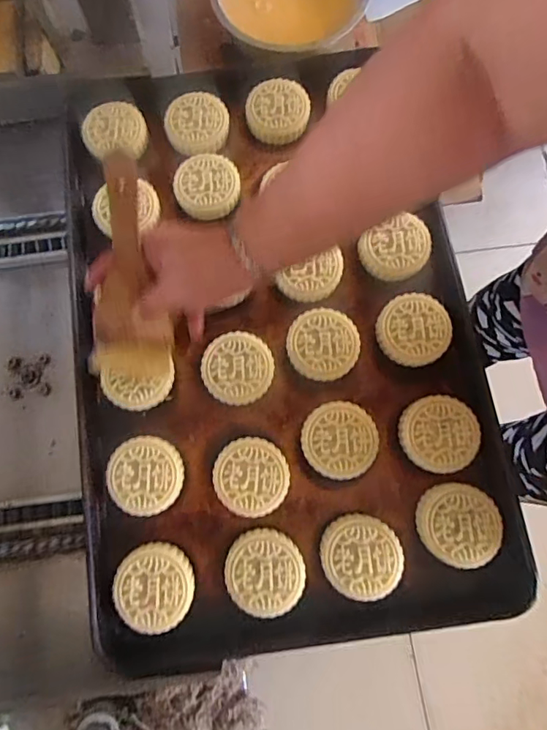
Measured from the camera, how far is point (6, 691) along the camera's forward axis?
45.8 centimetres

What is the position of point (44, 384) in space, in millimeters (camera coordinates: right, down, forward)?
(-253, 20, 533)

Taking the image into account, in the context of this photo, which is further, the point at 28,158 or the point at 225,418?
the point at 28,158

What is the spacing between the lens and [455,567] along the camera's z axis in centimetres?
48.8

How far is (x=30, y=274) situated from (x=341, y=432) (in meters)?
0.395

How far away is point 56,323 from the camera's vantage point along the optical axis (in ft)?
1.784

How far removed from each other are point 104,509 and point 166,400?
118 millimetres

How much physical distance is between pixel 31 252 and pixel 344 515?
43.6 centimetres

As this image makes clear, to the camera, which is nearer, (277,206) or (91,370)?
(277,206)

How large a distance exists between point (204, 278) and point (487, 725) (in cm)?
118.1

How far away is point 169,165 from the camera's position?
55.6cm

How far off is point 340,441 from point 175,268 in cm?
22.8

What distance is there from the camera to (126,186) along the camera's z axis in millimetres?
359

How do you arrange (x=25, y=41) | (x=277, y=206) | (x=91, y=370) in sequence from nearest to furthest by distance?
(x=277, y=206) → (x=91, y=370) → (x=25, y=41)

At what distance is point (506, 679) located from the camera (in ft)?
3.846

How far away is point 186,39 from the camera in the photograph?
73.6cm

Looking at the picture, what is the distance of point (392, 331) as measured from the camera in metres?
0.514

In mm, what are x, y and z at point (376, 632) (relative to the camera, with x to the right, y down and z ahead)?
(89, 233, 473)

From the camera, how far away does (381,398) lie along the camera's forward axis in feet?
1.734

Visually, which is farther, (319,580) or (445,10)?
(319,580)

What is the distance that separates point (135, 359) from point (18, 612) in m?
0.336

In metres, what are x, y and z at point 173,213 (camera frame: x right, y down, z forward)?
(-0.113, -0.172, 0.540)

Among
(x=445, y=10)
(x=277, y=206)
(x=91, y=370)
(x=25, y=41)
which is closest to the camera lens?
(x=445, y=10)
